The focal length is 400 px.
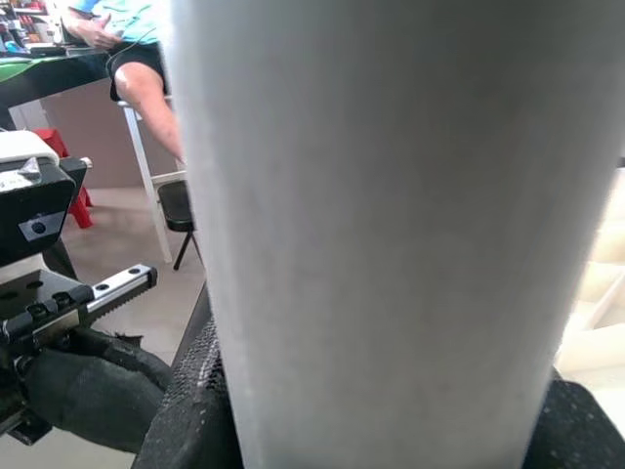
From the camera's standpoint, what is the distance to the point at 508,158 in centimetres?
4.4

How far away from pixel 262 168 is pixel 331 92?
1.2cm

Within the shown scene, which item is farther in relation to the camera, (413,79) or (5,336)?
(5,336)

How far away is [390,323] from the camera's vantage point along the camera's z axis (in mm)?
52

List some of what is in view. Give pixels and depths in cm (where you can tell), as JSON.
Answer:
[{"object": "seated person", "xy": [128, 50]}, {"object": "leg", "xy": [391, 225], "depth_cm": 4.7}]

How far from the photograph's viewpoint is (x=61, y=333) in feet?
0.527

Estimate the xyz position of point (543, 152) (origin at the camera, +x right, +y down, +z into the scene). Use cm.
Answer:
(2.6, -0.9, 4.4)

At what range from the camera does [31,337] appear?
150 millimetres

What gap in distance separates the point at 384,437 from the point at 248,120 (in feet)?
0.158

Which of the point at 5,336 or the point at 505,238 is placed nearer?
the point at 505,238

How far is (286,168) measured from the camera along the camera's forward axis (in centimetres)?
4.6

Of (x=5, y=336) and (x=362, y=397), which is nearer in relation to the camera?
(x=362, y=397)

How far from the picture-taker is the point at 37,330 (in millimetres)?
152

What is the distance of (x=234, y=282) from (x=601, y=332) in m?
0.284

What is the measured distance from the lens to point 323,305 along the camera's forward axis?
0.173 ft

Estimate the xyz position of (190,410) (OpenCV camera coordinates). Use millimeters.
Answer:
(-19, 27, 60)

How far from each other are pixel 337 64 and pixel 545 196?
28 mm

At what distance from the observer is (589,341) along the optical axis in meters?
0.247
